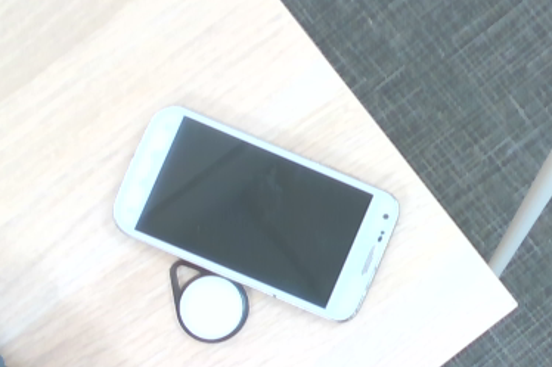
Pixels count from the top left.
Jaw opening for the phone?
A. 4.6 cm
B. 2.0 cm
C. 7.0 cm
D. 3.0 cm
Answer: C
What is the longest measurement of the phone?
A. 13.1 cm
B. 8.2 cm
Answer: A
please estimate depth for the phone
A. 87.7 cm
B. 43.9 cm
C. 21.9 cm
D. 11.0 cm
Answer: B
